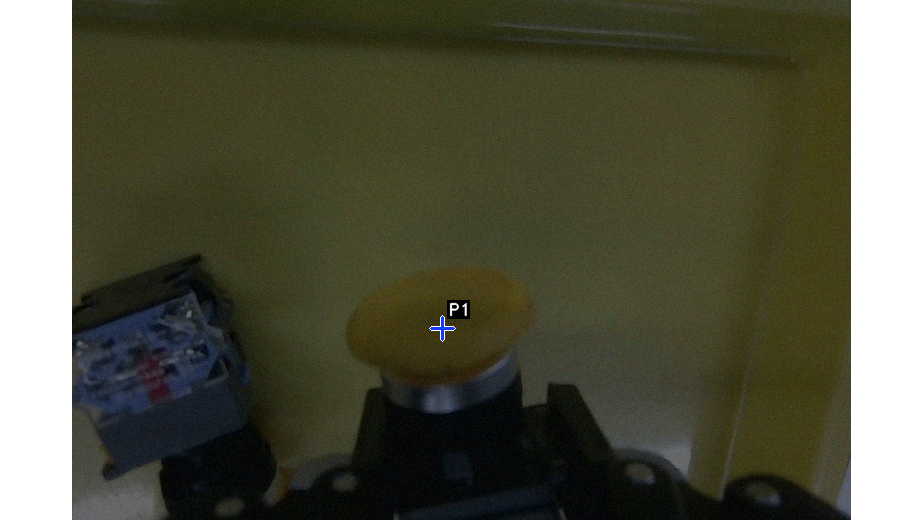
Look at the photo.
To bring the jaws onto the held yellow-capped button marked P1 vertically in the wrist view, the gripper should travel 2.9 cm up.
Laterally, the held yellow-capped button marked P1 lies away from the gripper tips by 0.8 cm left.
